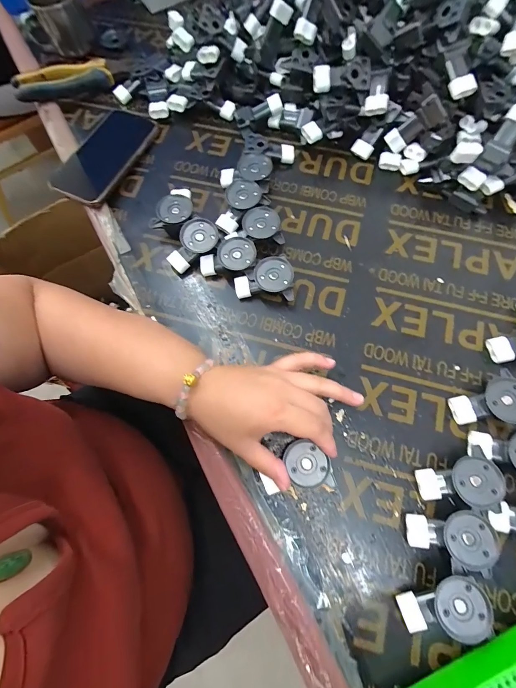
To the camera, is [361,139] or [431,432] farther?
[361,139]

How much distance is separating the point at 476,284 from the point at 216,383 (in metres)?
0.327

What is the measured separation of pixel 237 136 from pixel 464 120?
0.938ft

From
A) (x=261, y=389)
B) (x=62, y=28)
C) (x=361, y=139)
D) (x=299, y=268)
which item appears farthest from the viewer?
(x=62, y=28)

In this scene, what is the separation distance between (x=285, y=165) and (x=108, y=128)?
274 millimetres

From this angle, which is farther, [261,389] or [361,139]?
[361,139]

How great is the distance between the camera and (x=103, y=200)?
1.347 ft

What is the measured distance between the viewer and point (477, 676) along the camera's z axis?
0.767 feet

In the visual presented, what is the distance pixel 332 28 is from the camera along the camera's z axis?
373mm

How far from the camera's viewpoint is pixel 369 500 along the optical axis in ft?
0.998

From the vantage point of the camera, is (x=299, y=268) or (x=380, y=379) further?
(x=299, y=268)

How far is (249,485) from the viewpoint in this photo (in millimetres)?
310

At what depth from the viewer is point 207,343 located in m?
0.360

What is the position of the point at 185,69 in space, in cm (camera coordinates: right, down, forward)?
(-10.2, -38.7, 44.4)

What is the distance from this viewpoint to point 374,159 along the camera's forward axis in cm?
42.5

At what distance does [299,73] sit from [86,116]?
31.5 cm

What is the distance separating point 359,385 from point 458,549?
161 millimetres

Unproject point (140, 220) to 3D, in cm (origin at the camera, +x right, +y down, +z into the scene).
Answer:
(-15.0, -15.7, 40.2)

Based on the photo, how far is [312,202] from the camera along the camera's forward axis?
0.412 meters

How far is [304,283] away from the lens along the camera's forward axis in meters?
0.379

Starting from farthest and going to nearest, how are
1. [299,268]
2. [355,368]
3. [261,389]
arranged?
1. [299,268]
2. [355,368]
3. [261,389]

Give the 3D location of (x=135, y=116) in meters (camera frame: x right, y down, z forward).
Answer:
(-0.177, -0.328, 0.453)

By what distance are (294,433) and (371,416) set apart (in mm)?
108
